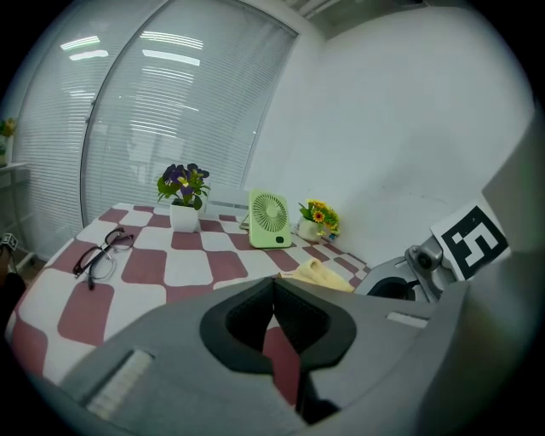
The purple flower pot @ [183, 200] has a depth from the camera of 25.2 centimeters.
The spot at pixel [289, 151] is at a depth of 89.0 centimeters.
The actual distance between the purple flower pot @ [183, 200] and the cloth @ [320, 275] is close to 29.9 centimeters.
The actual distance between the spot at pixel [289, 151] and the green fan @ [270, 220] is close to 74.9 centimeters.
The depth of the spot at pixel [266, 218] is 34.2 centimeters.
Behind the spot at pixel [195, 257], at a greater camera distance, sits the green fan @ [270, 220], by 14.0 centimeters.
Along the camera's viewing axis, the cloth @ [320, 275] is 14.6 centimeters out.
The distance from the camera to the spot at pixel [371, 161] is 43.5 centimeters.
